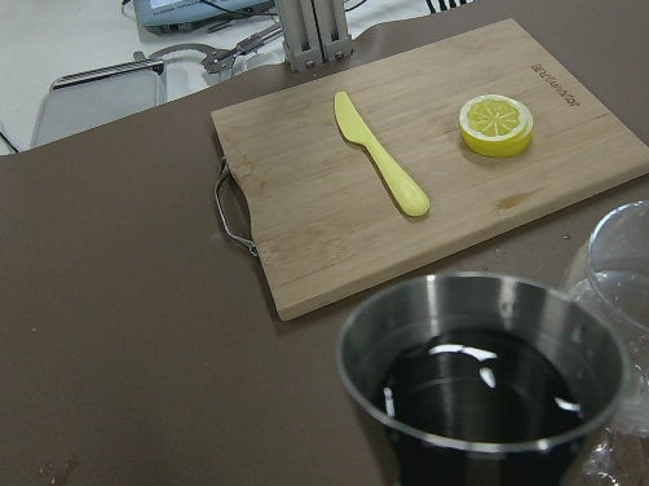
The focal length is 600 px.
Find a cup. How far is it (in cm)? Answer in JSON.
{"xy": [481, 379], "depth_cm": 24.9}
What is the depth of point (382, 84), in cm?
58.1
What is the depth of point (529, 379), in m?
0.246
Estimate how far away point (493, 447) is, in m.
0.180
